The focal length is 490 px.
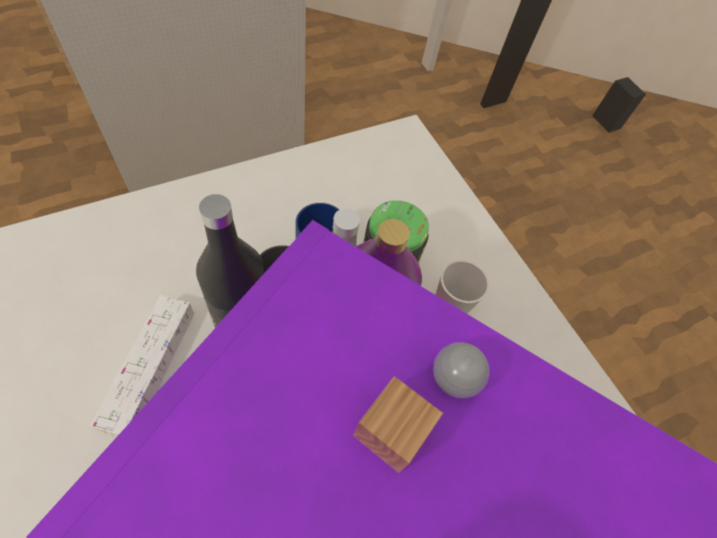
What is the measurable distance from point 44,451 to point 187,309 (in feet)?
0.799

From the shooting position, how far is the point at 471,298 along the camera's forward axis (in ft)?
2.419

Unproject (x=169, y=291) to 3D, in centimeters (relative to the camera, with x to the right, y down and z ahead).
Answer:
(-28.7, 3.5, 74.6)

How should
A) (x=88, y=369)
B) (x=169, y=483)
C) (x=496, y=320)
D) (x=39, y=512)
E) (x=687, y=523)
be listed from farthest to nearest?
(x=496, y=320), (x=88, y=369), (x=39, y=512), (x=687, y=523), (x=169, y=483)

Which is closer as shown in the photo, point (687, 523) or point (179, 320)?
point (687, 523)

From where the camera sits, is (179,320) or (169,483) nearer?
(169,483)

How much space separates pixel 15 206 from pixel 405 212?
1.810m

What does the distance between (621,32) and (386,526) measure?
2.795m

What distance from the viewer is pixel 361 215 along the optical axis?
0.858m

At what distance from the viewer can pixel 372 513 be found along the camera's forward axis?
32.0 centimetres

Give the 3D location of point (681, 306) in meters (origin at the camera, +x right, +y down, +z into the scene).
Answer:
(1.280, 0.147, 1.940)

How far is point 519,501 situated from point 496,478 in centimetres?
2.0

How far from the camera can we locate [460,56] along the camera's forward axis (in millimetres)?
2615

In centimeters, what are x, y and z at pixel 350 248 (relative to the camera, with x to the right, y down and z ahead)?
(-0.7, -1.7, 42.4)

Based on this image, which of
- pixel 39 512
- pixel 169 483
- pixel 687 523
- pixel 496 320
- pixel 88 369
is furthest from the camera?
pixel 496 320

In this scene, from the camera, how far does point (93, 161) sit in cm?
200.6

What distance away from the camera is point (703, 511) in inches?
13.46

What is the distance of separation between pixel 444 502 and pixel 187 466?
172mm

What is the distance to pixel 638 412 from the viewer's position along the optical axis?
1.694m

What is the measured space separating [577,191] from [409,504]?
2.163 m

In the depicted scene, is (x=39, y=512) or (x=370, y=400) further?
(x=39, y=512)

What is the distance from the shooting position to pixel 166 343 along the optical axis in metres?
0.665

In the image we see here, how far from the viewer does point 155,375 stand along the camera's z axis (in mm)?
648
